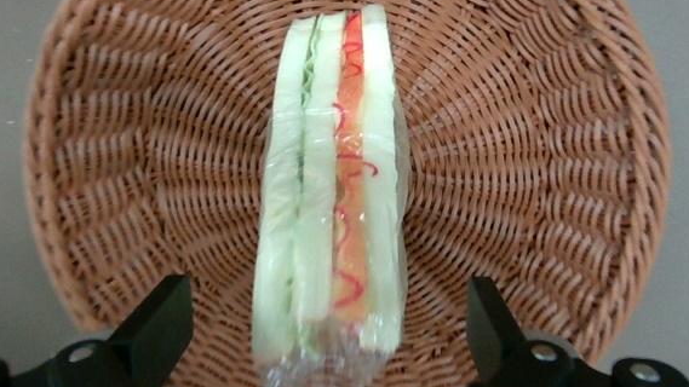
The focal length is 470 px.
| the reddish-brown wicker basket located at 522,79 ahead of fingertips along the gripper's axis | 3.6 in |
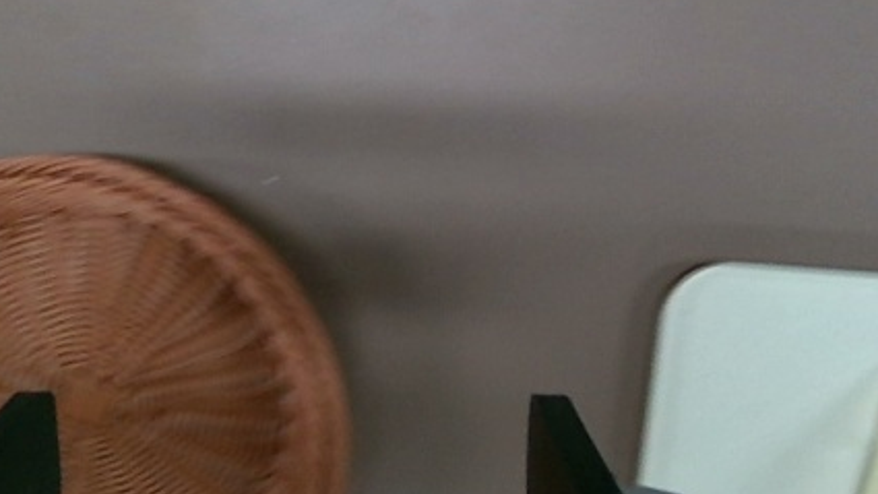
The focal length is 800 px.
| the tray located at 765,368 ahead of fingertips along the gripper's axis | 10.6 in |
